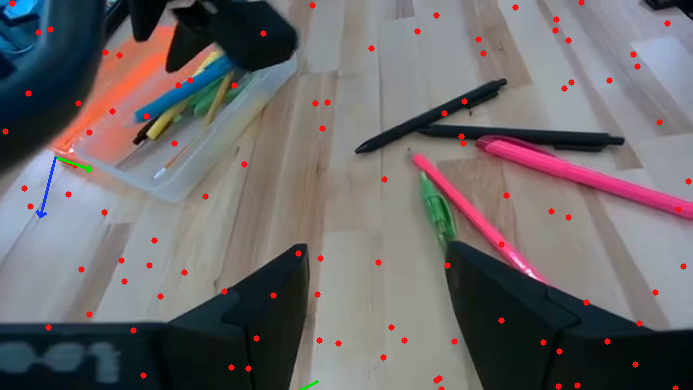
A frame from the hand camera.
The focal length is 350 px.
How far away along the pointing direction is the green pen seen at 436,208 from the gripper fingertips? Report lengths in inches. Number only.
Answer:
5.1
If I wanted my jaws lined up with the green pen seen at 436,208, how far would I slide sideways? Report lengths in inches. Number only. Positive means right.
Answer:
2.0
